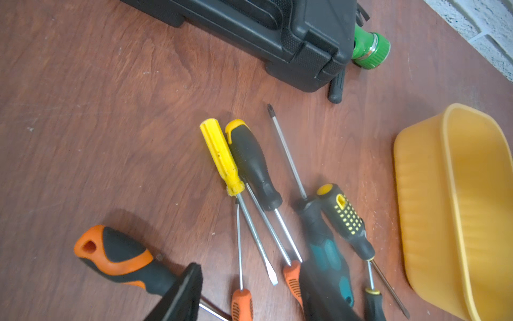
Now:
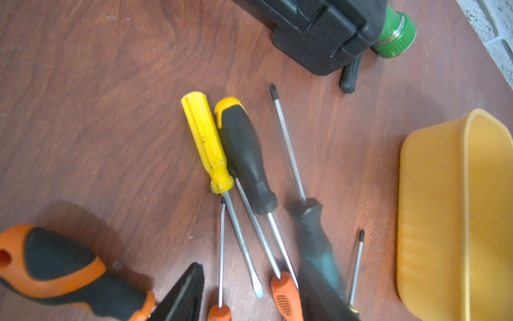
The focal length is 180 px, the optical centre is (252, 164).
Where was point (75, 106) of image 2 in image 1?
[125, 139]
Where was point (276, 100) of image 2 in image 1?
[274, 117]
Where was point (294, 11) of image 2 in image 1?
[280, 49]
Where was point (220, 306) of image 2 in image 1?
[241, 290]
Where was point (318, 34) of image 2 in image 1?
[301, 63]
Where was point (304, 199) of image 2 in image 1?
[305, 196]
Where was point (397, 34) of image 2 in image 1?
[373, 50]
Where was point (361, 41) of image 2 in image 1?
[336, 64]
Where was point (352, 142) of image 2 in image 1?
[346, 145]
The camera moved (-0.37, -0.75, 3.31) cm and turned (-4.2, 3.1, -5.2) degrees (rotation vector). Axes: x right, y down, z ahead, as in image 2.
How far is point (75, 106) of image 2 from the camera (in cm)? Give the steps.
In image 1: (125, 139)
Lens distortion: small
Without the rotation = (125, 139) rotated by (4.2, -3.1, 5.2) degrees = (111, 111)
Parallax in x = 111 - 75 = 36 px
Pixels from centre = 111 - 252 = -141 px
Depth = (focal length * move right - pixels from centre * move ahead) / parallax = (180 * (-0.37) - (-141) * 3.31) / 36 = (-66.6 - (-466.71)) / 36 = 400.11 / 36 = 11.1 cm
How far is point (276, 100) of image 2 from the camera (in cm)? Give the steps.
In image 1: (274, 117)
Lens distortion: small
Without the rotation = (274, 117) rotated by (4.2, -3.1, 5.2) degrees = (269, 105)
Parallax in x = 269 - 276 = -7 px, too small to triangulate
Depth ~ 15.5 cm
